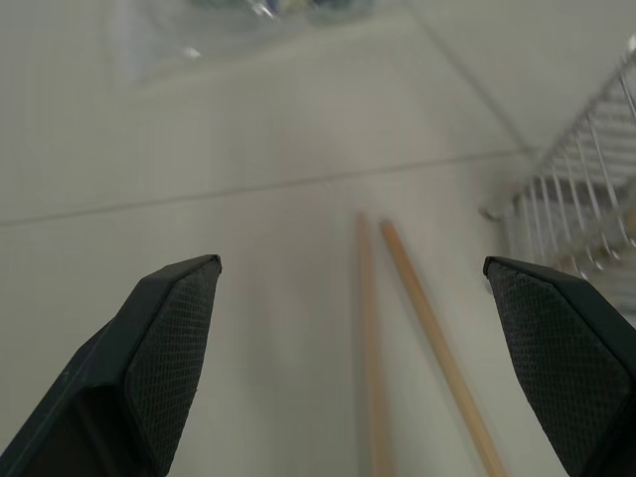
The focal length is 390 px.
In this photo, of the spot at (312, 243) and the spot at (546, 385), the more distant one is the spot at (312, 243).
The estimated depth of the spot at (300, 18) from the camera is 33.3 cm.
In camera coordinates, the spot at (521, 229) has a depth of 23.3 cm.
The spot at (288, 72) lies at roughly 31.1 cm from the camera.
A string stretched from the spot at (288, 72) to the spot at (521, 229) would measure 20.7 cm.
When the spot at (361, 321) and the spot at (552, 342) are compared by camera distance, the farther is the spot at (361, 321).
